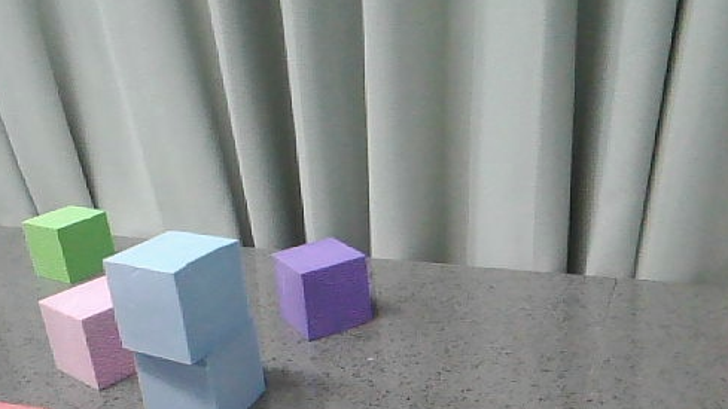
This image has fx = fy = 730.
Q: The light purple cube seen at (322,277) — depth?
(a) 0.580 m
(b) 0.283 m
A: (a)
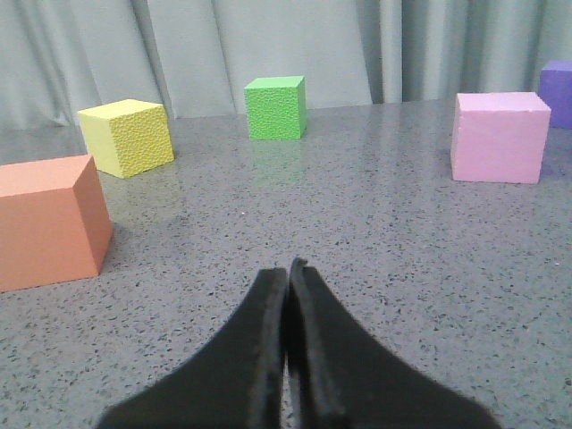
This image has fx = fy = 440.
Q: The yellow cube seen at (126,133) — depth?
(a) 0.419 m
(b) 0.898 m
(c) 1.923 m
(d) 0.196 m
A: (a)
